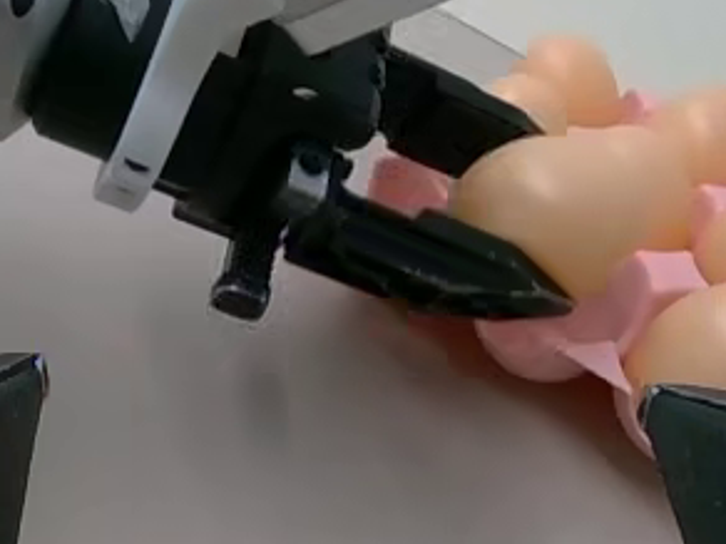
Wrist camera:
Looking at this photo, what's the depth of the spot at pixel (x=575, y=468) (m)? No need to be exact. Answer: It's about 0.27 m away.
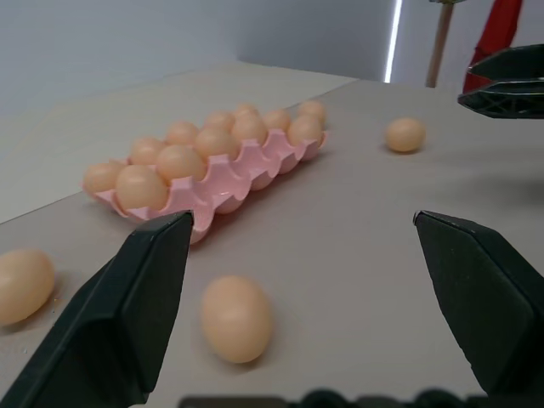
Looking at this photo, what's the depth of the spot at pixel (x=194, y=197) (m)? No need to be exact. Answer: It's about 0.27 m away.
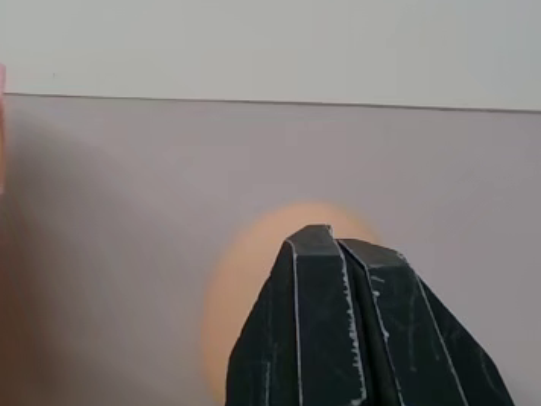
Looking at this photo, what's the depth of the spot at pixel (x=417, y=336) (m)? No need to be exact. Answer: It's about 0.06 m away.
